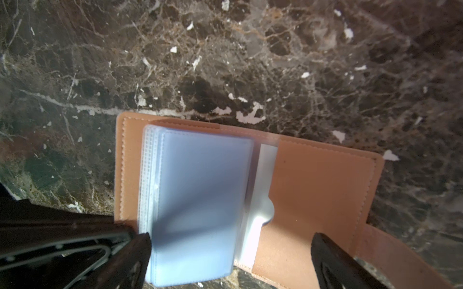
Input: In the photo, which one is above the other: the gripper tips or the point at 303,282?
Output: the gripper tips
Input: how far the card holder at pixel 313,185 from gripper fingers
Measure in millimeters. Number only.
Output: 61
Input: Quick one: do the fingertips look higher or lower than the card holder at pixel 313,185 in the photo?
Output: lower
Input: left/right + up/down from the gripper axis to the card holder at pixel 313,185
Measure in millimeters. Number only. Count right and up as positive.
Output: [53, 22]
